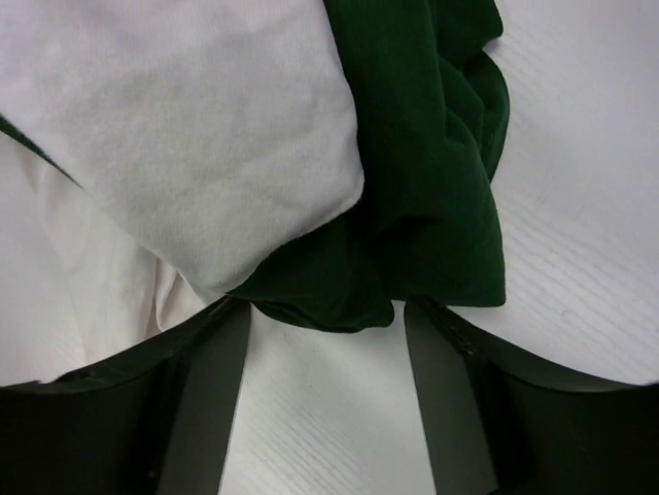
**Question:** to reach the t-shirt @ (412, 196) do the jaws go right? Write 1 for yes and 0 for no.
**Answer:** 1

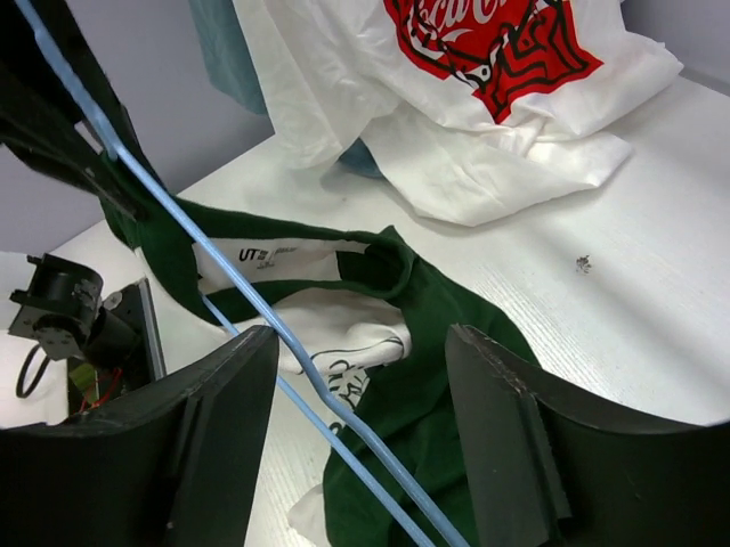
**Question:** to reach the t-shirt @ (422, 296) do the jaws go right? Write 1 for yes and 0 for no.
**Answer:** 1

